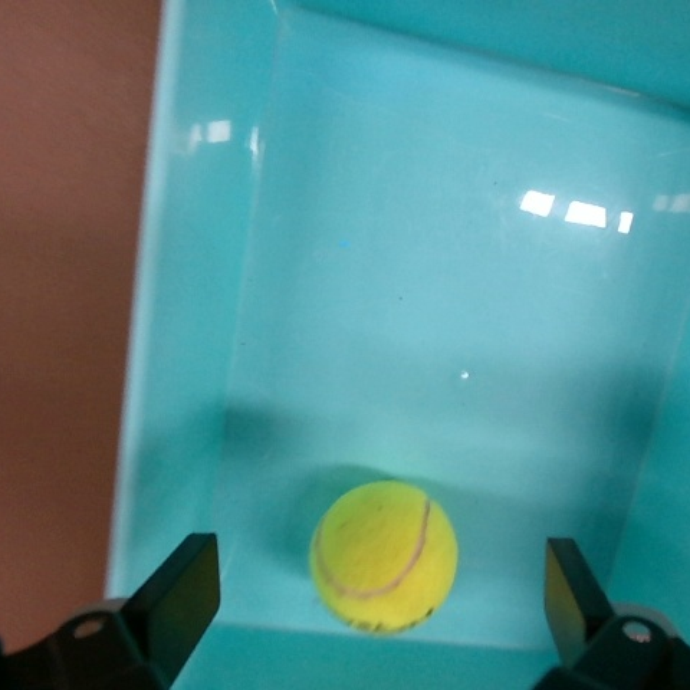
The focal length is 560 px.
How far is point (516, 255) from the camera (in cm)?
25.2
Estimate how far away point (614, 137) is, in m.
0.247
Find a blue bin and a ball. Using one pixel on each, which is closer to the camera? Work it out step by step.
Blue bin: at (191, 288), depth ≈ 18.9 cm
Ball: at (384, 558), depth ≈ 22.1 cm
Compare the depths: 18.9 < 22.1
Closer to the camera: blue bin
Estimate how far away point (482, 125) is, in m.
0.238
